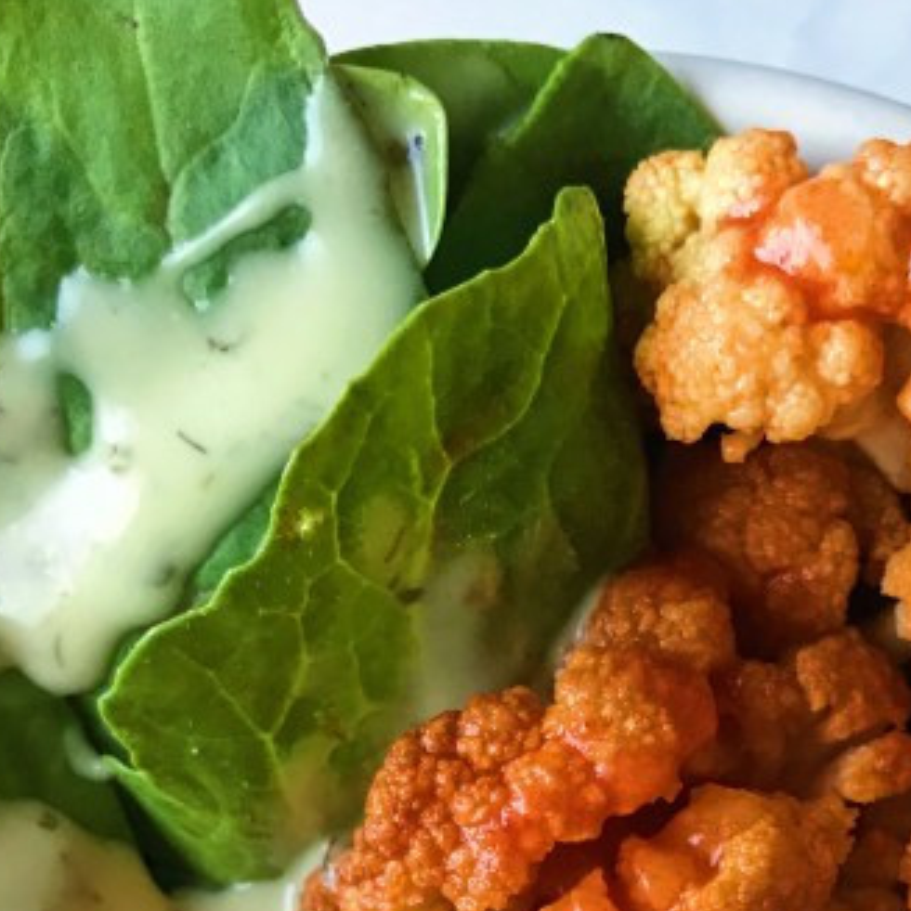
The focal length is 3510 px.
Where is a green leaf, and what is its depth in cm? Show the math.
Position in the image: (394, 561)
Opposite edges: (171, 839), (605, 271)
Size in the image = sqrt((605 - 171)^2 + (839 - 271)^2) = 715 px
Actual size ≈ 6.1 cm
Distance = focal length * actual size / size in the image = 3510 * 6.1 / 715 = 29.9 cm
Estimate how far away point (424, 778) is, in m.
0.30
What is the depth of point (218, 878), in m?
0.32
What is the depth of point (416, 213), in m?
0.30
